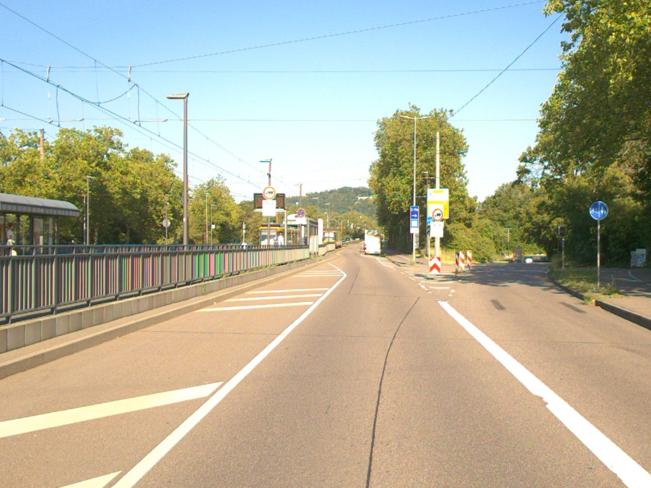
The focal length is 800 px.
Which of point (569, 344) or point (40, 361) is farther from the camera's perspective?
point (569, 344)

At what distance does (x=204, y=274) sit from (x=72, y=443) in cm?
1586

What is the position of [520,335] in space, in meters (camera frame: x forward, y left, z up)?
(14.46, -3.55, -1.60)

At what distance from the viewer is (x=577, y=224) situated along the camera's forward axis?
63.1 metres

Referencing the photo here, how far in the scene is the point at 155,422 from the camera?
23.4ft

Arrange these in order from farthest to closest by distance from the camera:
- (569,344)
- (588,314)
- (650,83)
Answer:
(650,83) > (588,314) > (569,344)

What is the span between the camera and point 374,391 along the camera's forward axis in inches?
339

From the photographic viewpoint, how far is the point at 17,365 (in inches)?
372

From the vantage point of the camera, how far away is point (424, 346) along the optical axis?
12642 mm

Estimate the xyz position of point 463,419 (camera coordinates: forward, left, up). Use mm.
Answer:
(7236, -1255, -1517)

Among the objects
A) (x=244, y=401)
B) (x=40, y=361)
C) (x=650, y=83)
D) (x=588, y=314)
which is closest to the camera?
(x=244, y=401)

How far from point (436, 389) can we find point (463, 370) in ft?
4.71

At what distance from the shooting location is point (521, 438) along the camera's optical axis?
641 centimetres

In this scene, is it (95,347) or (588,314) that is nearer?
(95,347)

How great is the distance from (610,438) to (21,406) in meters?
5.38

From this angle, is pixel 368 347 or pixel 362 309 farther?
pixel 362 309

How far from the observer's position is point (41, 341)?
11141 mm

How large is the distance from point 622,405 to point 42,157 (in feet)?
234

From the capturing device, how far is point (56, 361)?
10465 mm

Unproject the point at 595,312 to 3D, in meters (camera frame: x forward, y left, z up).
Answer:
(20.27, -6.96, -1.69)

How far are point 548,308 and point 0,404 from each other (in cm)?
1606

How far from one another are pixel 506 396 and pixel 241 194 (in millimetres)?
28967

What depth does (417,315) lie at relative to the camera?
1838 cm
